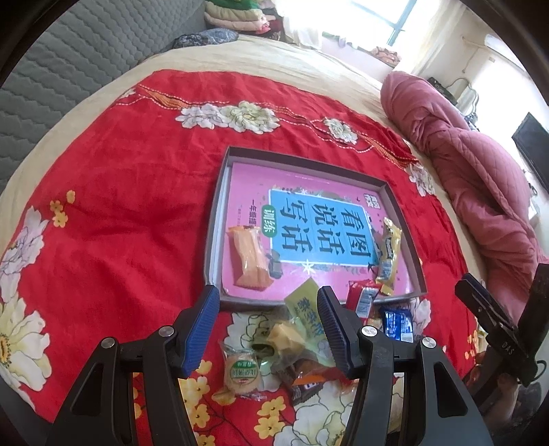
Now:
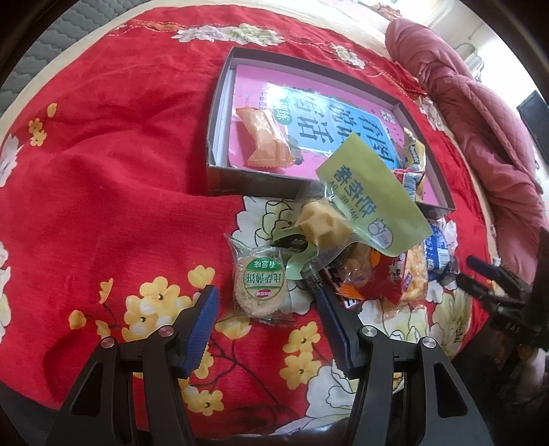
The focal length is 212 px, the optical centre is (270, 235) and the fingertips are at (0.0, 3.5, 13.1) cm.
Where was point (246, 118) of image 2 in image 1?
[236, 240]
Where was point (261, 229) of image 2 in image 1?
[245, 334]
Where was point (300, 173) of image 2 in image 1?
[274, 296]
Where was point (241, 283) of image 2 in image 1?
[228, 374]
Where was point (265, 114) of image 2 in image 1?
[251, 236]
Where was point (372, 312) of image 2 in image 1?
[332, 389]
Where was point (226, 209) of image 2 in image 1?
[219, 323]
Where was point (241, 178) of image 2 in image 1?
[229, 303]
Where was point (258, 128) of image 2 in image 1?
[244, 253]
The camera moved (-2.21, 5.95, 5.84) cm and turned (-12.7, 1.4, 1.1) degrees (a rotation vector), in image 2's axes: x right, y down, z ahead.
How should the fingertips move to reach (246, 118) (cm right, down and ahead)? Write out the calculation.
In image 1: (236, 240)
Lens distortion: too large to triangulate
Depth ≈ 16.9 cm
Right of the camera ≈ -2.2 cm
Down from the camera ≈ -10.4 cm
Offset = (right, down, depth) - fingertips = (-2.2, -10.4, 16.9) - (0.0, 3.5, 13.1) = (-2.2, -13.9, 3.8) cm
Between the fingers? no
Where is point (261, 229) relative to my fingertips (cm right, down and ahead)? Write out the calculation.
In image 1: (245, 334)
Lens distortion: too large to triangulate
Depth ≈ 15.1 cm
Right of the camera = (x - centre x) · depth / focal length = (261 - 270) · 15.1 / 212 = -0.6 cm
Down from the camera = (y - centre y) · depth / focal length = (229 - 235) · 15.1 / 212 = -0.4 cm
Offset = (right, down, depth) - fingertips = (-0.6, -0.4, 15.1) - (0.0, 3.5, 13.1) = (-0.6, -3.9, 2.0) cm
Between the fingers? no
